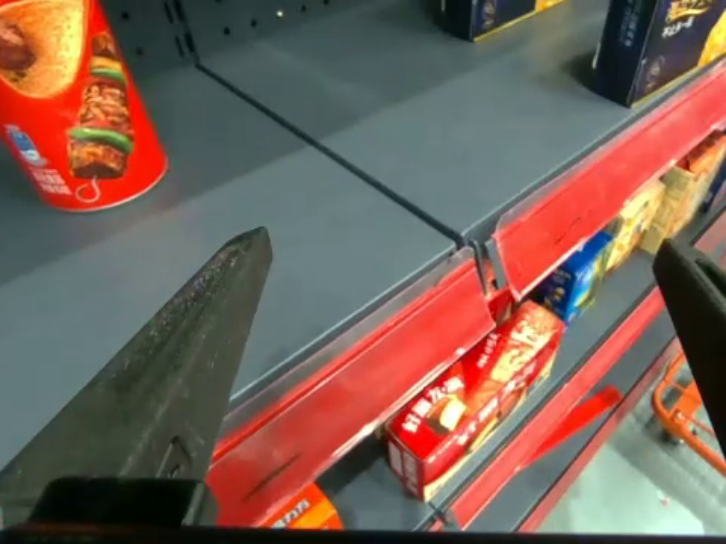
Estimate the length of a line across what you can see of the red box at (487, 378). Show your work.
Actual size ≈ 25.7 cm
Opposite edges: (397, 473), (550, 312)
Size in pixels = sqrt((550 - 397)^2 + (473 - 312)^2) = 222 px
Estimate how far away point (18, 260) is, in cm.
24.6
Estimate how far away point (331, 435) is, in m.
0.208
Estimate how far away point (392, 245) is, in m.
0.245
